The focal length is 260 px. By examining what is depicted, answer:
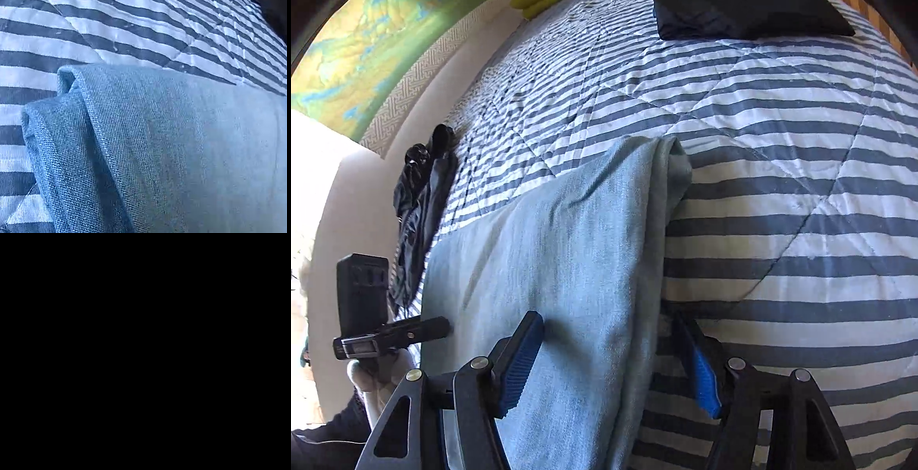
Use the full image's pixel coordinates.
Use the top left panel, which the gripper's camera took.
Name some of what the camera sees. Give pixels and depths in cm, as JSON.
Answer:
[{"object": "dark navy folded garment", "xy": [285, 3], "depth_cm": 33.5}, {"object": "folded light-blue denim cloth", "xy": [185, 160], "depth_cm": 10.4}]

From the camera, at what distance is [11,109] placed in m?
0.10

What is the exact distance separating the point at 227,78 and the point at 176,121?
0.11 m

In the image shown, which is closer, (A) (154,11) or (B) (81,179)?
(B) (81,179)

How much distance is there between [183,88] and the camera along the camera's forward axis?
0.391 feet

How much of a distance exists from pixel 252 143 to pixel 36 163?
0.379ft

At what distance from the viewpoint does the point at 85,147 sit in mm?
83

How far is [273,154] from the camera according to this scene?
152 millimetres

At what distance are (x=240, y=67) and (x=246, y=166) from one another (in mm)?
118

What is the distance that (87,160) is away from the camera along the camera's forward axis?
0.08m

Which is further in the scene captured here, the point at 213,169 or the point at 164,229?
the point at 213,169

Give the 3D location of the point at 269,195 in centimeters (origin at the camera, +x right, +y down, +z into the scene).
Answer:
(7.5, 4.5, 13.5)

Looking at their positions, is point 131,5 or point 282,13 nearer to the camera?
point 131,5

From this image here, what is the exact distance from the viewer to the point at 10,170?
0.297 ft

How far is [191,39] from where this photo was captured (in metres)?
0.19

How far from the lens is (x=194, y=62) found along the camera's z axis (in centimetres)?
18.1

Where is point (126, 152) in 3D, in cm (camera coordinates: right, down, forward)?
(-0.6, 1.2, 8.8)

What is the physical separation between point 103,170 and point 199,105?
0.195 ft
